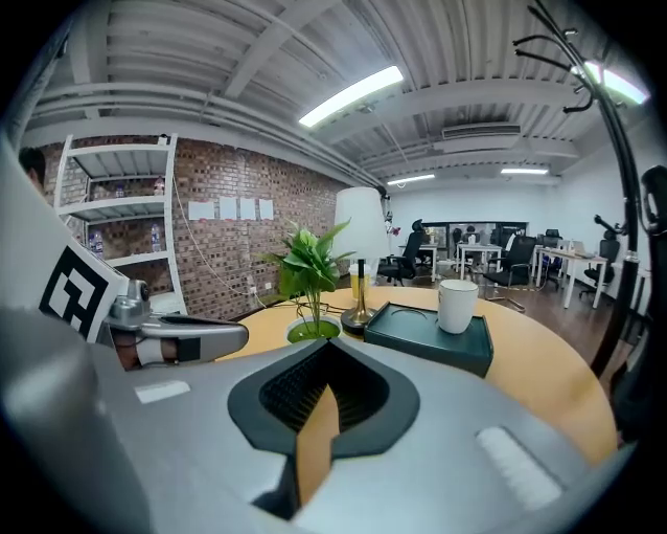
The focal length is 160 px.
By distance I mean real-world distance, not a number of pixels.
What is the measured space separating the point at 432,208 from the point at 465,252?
5.248ft

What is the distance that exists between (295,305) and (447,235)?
520.2cm

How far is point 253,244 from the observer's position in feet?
6.664

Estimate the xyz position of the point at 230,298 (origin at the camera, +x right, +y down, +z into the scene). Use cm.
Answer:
(-131.7, 41.7, 182.1)

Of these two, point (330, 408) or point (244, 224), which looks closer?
point (330, 408)

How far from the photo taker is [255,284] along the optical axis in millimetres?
2092

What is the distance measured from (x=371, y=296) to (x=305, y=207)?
2470 mm

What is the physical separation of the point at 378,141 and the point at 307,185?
1.740m

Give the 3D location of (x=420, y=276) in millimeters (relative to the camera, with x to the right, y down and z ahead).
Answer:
(2015, 238, 3428)

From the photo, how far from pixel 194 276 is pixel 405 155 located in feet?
13.406

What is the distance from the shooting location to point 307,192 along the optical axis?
2723 millimetres

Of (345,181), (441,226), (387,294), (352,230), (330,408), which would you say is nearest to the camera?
(330,408)

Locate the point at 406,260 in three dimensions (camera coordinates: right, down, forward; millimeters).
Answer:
(1019, -92, 2127)

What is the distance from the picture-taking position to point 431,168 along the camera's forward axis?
3763mm

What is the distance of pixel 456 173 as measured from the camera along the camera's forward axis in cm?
338.0

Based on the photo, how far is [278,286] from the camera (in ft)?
7.838

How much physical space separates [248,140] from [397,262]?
8.839 ft

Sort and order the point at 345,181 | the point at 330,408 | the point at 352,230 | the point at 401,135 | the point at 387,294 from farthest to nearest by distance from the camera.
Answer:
1. the point at 345,181
2. the point at 401,135
3. the point at 387,294
4. the point at 352,230
5. the point at 330,408

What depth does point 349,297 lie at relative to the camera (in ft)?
2.218

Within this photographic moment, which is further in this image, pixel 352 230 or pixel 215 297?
pixel 215 297

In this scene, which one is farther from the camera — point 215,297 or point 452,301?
point 215,297

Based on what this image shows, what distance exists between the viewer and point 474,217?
3.539 metres

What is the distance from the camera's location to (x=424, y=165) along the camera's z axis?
365.5 centimetres
